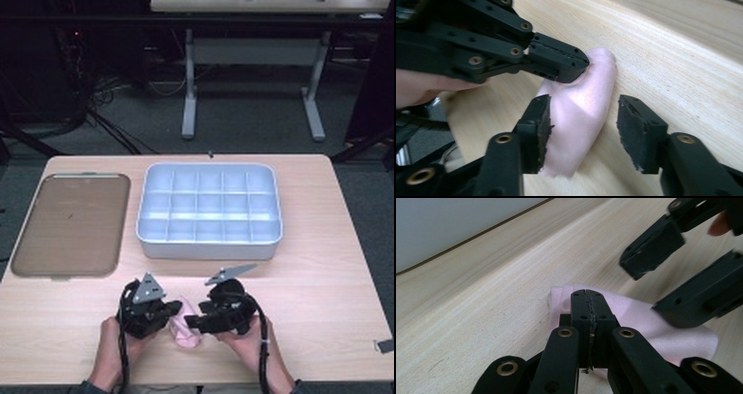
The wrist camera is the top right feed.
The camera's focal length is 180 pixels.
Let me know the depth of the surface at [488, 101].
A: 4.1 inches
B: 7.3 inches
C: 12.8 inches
B
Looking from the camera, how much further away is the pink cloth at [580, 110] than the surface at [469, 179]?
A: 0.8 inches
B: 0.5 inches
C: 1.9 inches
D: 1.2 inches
C
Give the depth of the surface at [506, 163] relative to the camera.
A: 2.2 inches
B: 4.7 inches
A
